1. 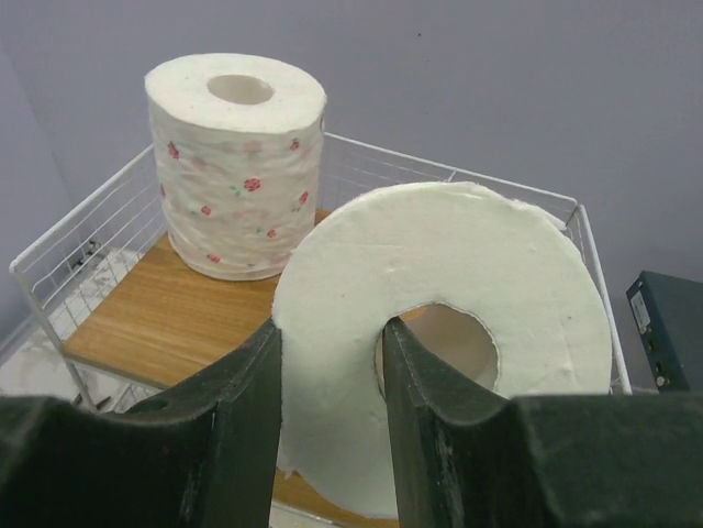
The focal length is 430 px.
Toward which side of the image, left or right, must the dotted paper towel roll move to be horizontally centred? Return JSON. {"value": "right"}
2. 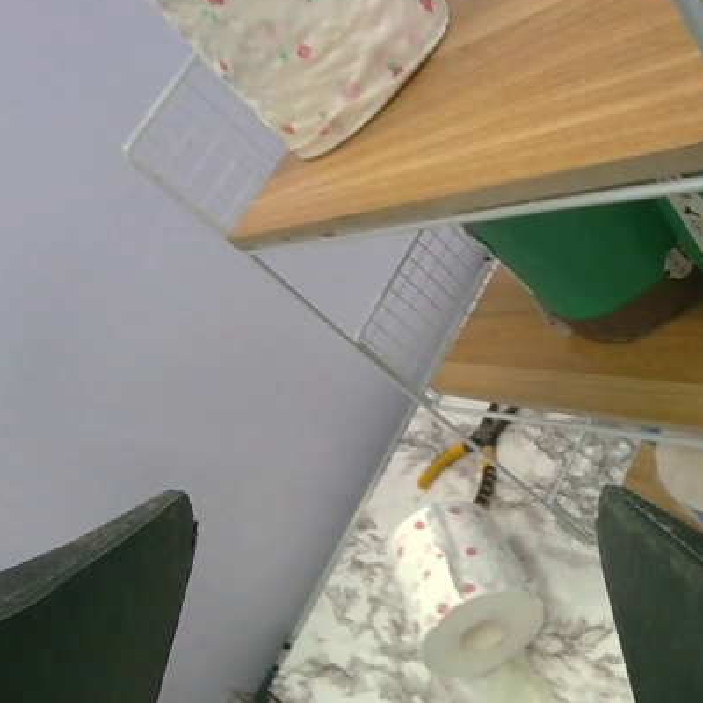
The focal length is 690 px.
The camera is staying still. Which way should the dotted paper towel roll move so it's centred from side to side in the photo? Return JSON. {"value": "left"}
